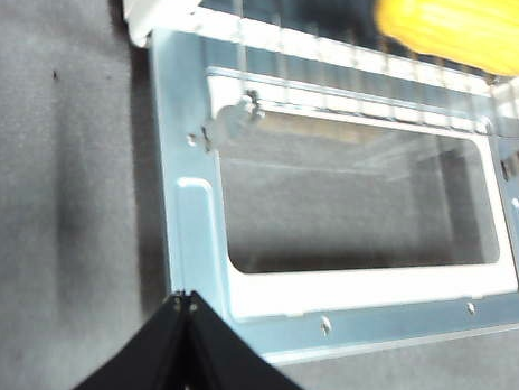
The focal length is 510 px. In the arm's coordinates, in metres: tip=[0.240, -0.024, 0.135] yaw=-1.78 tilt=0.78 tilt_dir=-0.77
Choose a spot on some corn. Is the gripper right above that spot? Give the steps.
Corn: pixel (469, 20)
Spot straight below the gripper: (58, 341)
Error right in the picture ≈ 0.187 m
Error up in the picture ≈ 0.165 m
Picture right, in the arm's axes = (cos(yaw), sin(yaw)) = (cos(-1.78), sin(-1.78)) = (-0.208, -0.978)
Picture up, in the arm's axes = (-sin(yaw), cos(yaw)) = (0.978, -0.208)
Move = error right × picture right + error up × picture up = 0.187 × (-0.208, -0.978) + 0.165 × (0.978, -0.208) = (0.122, -0.217) m
Goal = tip + move = (0.240, -0.024) + (0.122, -0.217) = (0.362, -0.241) m
Distance to move = √(0.122² + (-0.217)²) = 0.249 m
Lined up (within 0.02 m)? 0.249 ≥ 0.02, so no
